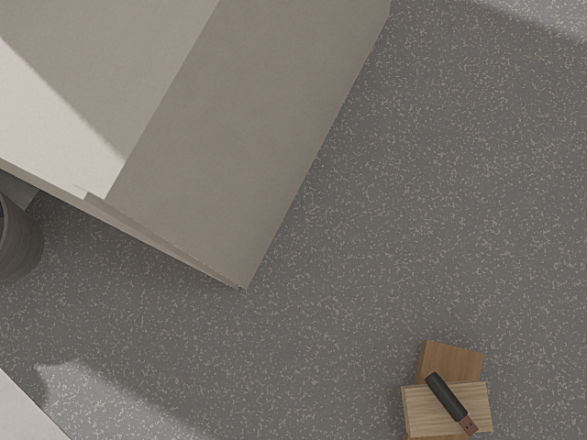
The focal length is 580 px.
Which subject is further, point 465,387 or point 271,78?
point 465,387

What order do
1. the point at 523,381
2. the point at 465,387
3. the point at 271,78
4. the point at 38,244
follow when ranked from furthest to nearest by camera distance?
the point at 38,244 → the point at 523,381 → the point at 465,387 → the point at 271,78

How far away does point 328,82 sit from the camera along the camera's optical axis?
450mm

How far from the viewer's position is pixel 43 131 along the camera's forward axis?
0.222m

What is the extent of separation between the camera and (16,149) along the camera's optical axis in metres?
0.222

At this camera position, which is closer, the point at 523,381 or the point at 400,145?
the point at 523,381

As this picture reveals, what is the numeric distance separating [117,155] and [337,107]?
33.4cm

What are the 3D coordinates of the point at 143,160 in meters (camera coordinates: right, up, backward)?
(-0.059, 0.023, -0.228)

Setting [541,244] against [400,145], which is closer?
[541,244]

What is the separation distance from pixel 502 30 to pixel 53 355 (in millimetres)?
501

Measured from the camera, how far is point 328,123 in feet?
1.695

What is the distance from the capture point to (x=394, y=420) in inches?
18.54

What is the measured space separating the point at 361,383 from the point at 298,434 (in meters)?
0.066

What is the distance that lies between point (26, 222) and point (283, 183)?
22.5 centimetres

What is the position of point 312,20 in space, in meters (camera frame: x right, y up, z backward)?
(0.011, 0.119, -0.346)

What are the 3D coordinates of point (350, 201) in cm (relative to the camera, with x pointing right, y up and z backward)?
(5.1, 1.7, -51.6)

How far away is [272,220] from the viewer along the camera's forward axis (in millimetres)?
482

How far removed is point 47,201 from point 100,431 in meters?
0.214

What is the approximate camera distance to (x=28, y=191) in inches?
21.54

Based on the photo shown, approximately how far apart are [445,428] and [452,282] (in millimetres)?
129

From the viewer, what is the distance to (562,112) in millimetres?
516

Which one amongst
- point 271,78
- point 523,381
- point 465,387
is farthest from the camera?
point 523,381

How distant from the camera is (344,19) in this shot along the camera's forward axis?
411 millimetres
